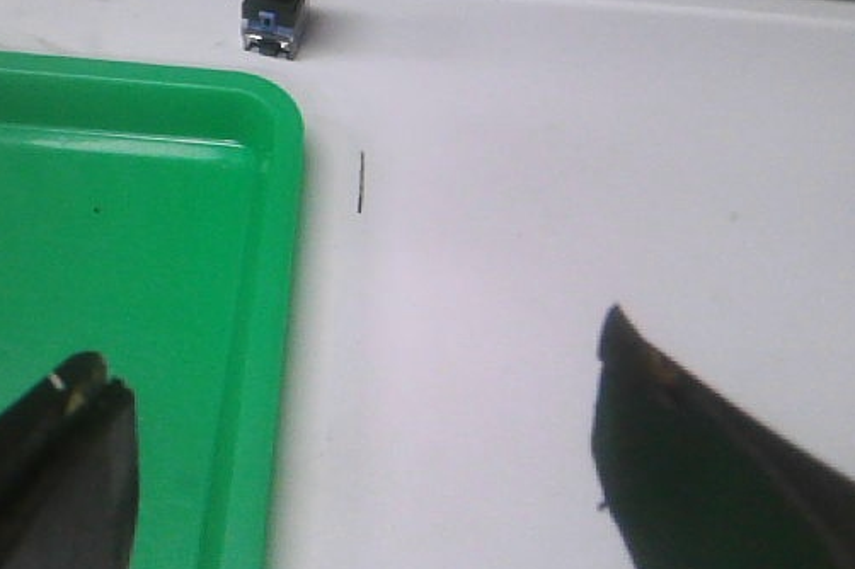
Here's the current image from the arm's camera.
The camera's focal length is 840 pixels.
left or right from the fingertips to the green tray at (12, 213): Left.
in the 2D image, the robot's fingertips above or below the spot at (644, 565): Above.
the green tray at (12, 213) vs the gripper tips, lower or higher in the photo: Higher.
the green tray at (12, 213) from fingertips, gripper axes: Left 15.7 cm, down 8.1 cm and forward 26.0 cm.
